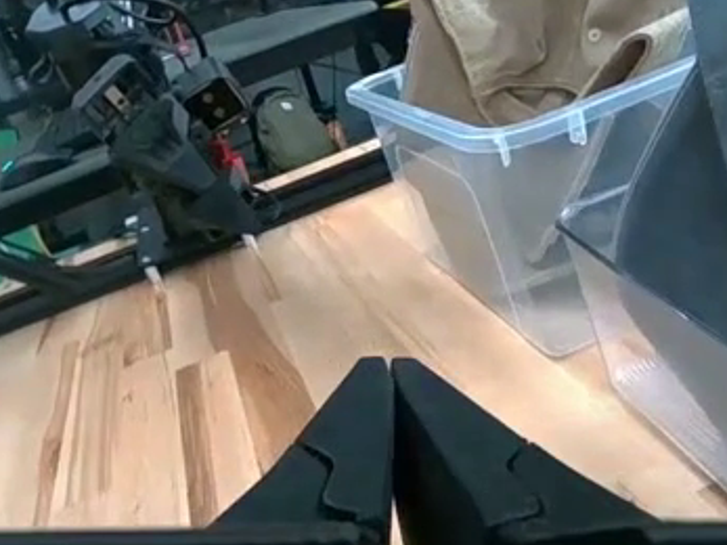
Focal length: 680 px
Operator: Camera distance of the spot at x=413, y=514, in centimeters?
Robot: 8.6 centimeters
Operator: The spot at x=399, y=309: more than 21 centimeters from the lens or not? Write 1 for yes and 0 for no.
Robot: 1
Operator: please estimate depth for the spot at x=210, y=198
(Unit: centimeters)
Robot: 66.1 centimeters
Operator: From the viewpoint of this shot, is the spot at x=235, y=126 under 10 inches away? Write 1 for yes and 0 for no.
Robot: 0
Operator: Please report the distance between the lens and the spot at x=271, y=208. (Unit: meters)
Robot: 0.760 meters
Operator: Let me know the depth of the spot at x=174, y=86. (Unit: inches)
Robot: 22.3 inches
